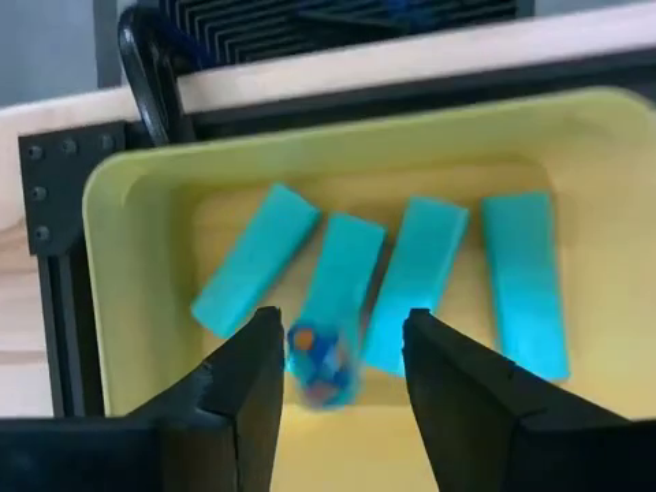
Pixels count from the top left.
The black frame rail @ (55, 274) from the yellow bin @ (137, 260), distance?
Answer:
6.8 cm
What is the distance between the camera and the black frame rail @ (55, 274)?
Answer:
21.5 cm
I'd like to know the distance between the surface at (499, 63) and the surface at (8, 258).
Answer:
27.5 cm
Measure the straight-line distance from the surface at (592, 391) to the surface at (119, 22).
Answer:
25.7 cm
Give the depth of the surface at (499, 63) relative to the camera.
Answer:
19.1 cm
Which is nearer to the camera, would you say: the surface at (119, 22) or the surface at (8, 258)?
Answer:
The surface at (119, 22)
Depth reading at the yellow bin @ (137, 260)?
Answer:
18.1 cm
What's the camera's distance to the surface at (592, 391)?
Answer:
19.2 cm
